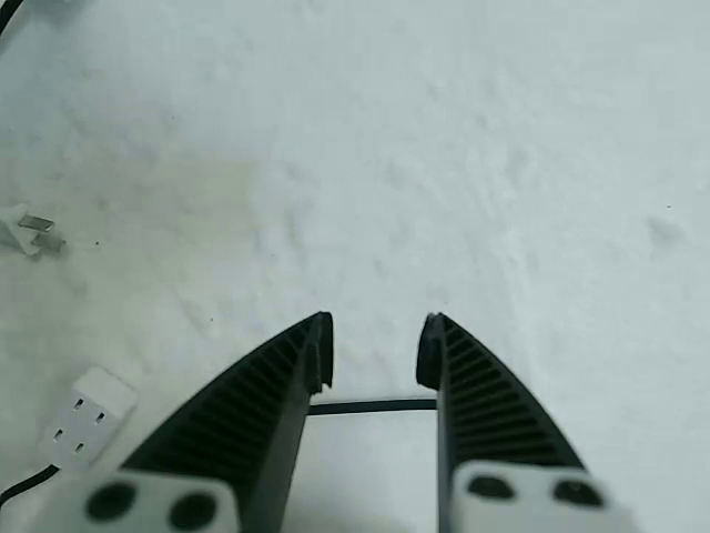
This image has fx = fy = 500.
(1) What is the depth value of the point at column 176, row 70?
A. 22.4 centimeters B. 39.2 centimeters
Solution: A
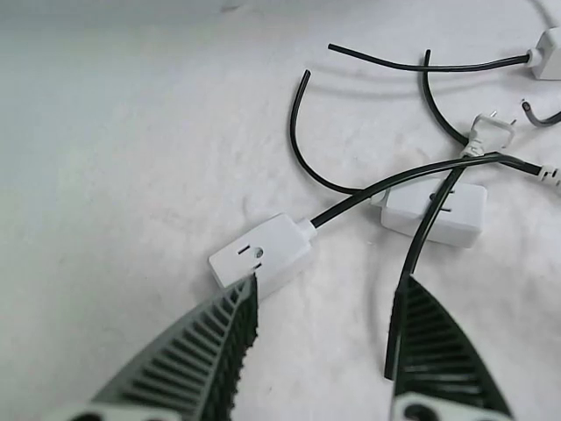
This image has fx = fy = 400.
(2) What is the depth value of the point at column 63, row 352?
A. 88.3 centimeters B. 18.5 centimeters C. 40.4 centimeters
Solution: B
